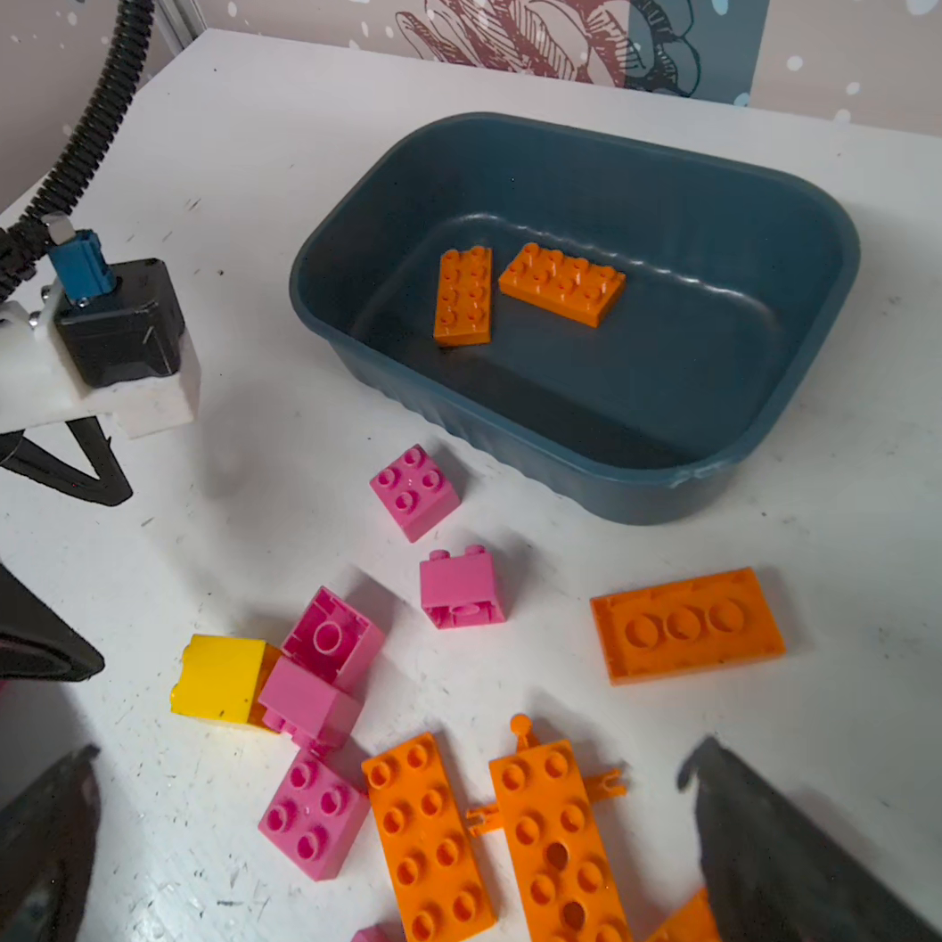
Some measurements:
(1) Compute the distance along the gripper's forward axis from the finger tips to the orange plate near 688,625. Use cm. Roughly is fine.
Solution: About 12 cm.
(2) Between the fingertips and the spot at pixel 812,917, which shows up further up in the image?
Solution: The fingertips.
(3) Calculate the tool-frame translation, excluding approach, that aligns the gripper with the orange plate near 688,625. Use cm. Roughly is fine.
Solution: Right 12 cm; down 8 cm.
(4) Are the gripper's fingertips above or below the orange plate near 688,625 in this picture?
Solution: Below.
